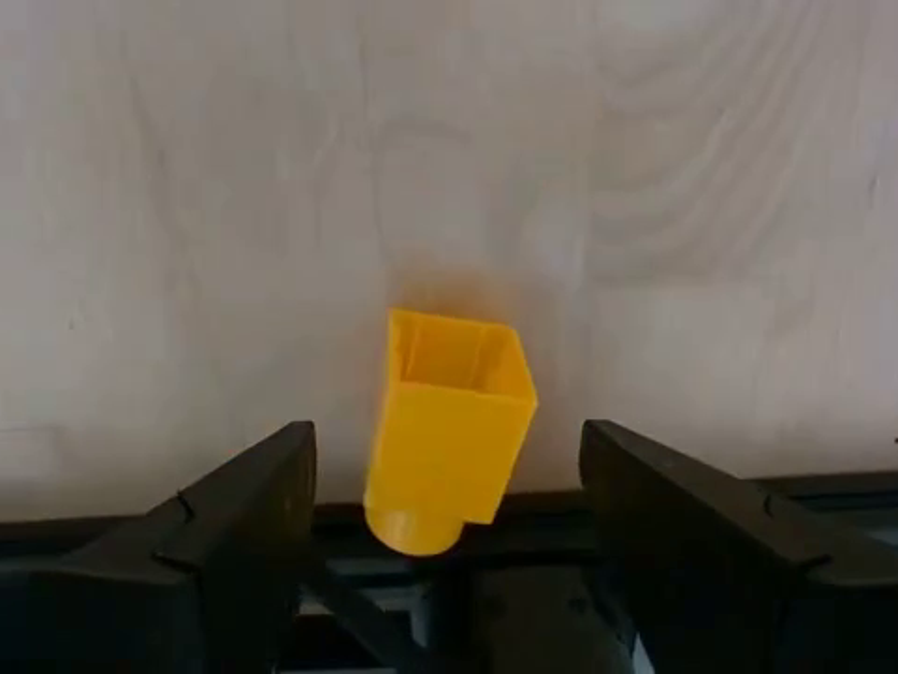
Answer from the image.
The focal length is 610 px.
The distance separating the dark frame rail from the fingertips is 4 centimetres.
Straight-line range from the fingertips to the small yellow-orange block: 1 centimetre.
